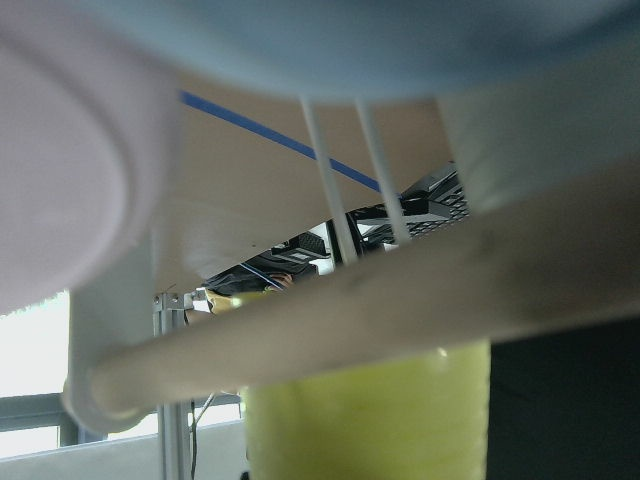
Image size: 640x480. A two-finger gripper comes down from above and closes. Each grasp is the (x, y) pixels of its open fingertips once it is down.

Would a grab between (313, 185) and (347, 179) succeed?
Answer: Yes

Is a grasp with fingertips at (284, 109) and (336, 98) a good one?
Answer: No

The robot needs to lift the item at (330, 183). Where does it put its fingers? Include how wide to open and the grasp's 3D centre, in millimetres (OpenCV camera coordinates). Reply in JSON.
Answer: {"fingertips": [[312, 188], [349, 181]], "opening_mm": 33, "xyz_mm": [8, -46, 402]}

